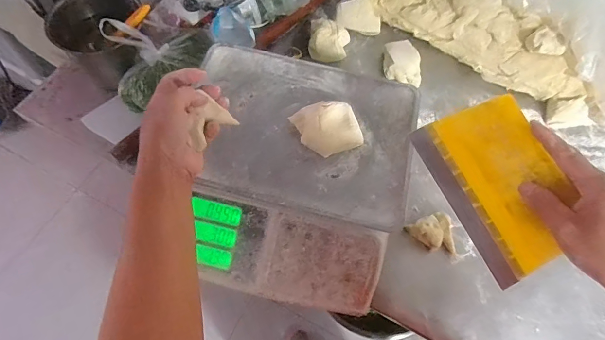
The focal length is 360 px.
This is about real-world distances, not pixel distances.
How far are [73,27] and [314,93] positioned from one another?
42.3cm

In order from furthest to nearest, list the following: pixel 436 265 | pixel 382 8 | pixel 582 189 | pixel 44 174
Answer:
pixel 44 174 → pixel 382 8 → pixel 436 265 → pixel 582 189

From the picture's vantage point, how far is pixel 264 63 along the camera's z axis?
566 mm

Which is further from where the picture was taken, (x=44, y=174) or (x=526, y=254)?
(x=44, y=174)

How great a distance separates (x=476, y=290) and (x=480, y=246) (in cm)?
17.5

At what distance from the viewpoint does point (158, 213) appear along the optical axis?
0.331 meters

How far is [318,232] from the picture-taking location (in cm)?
48.6

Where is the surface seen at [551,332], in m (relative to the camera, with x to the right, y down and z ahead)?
(0.362, 0.237, 0.523)

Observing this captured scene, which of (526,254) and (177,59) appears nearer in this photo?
(526,254)

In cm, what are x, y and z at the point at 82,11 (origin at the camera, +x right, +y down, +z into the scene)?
(-37.6, -27.1, 61.5)

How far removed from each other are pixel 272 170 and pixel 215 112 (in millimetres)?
131

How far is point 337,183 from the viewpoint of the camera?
492 mm

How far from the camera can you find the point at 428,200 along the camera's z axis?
0.588 meters

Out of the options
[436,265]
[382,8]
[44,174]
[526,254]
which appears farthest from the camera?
[44,174]

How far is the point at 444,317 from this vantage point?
53.3 centimetres

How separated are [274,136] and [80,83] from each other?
394mm

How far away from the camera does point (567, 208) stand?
311mm

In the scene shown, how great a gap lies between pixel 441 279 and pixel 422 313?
0.193 ft

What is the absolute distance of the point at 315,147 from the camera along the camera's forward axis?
493mm

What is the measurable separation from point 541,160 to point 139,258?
369 millimetres

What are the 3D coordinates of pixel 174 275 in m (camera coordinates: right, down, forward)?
(-0.114, 0.094, 0.320)

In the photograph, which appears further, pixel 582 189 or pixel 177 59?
pixel 177 59

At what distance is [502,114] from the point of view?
352mm
